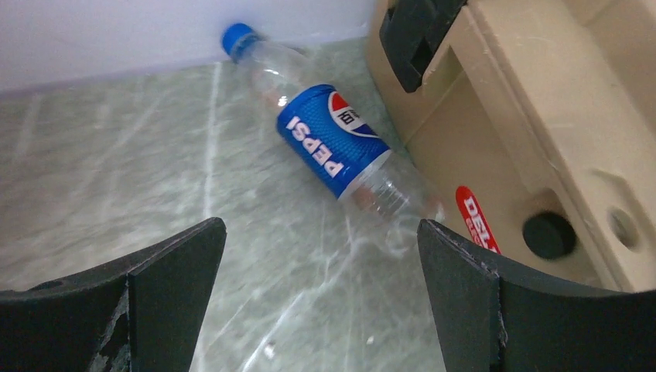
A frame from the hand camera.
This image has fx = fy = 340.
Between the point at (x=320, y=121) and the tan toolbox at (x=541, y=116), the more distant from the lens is the point at (x=320, y=121).
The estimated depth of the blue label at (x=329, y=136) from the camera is 245 mm.
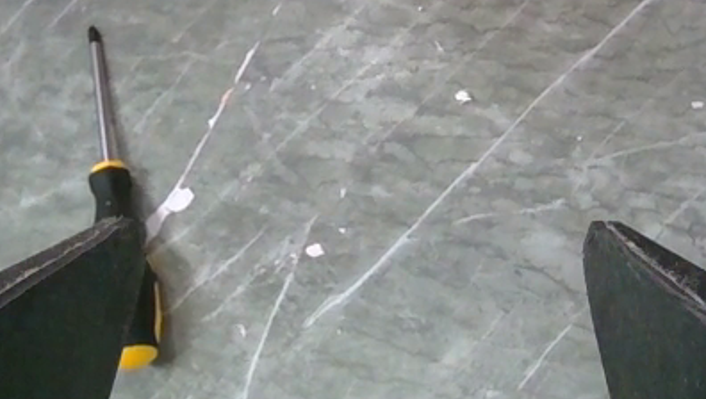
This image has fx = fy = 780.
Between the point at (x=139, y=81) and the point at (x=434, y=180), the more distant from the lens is the point at (x=139, y=81).
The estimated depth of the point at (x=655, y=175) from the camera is 300 mm.
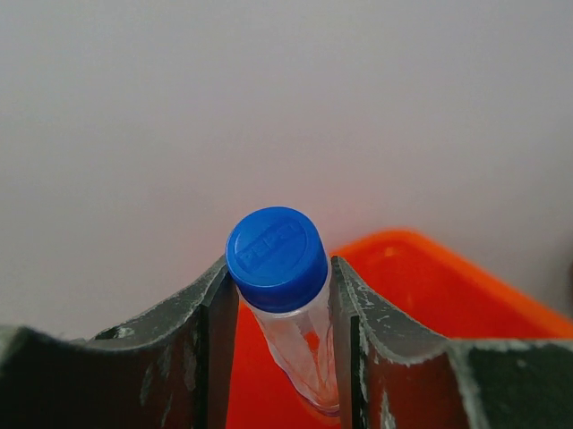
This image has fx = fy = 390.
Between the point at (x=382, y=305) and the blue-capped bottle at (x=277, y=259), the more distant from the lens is the blue-capped bottle at (x=277, y=259).
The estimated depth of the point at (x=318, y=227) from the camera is 470 mm.
